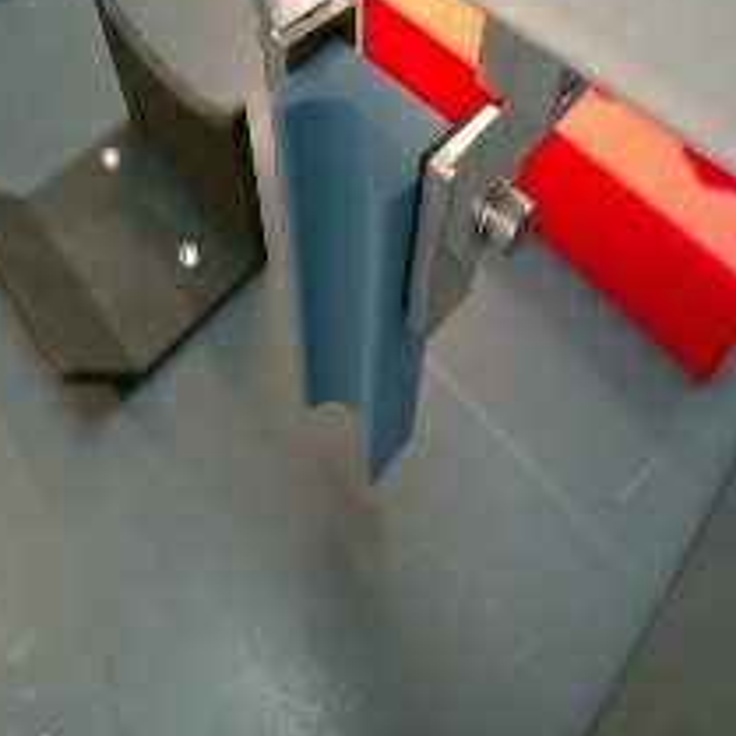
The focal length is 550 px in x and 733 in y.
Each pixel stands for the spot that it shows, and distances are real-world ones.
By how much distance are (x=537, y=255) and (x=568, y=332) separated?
0.038 meters

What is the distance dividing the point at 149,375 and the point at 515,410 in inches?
6.70

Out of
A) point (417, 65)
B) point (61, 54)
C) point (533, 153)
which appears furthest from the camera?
point (61, 54)

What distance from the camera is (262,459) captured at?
0.240 meters

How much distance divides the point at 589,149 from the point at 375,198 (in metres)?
0.178

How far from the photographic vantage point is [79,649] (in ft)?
0.676

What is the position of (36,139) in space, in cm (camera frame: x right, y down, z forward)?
(-20.0, -10.4, 31.7)

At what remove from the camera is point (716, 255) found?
0.752 feet

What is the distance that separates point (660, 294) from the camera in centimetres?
25.7

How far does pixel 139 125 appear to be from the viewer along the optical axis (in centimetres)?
31.1

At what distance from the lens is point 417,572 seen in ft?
0.733

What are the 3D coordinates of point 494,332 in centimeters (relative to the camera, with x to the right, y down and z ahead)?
(6.1, -1.3, 27.2)

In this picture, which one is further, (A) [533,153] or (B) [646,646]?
(A) [533,153]

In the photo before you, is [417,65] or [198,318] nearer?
[198,318]

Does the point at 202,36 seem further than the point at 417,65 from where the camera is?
Yes

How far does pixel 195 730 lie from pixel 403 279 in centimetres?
15.1

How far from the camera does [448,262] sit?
0.124 metres

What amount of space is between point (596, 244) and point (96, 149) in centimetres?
27.2

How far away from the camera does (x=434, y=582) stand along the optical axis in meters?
0.222

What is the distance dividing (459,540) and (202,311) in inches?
5.61

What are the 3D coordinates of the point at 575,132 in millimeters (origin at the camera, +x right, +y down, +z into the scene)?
(95, -81, 256)

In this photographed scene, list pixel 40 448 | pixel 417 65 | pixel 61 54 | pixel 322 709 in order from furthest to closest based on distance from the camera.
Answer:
pixel 61 54 → pixel 417 65 → pixel 40 448 → pixel 322 709

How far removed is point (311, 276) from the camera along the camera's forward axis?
6.14 inches
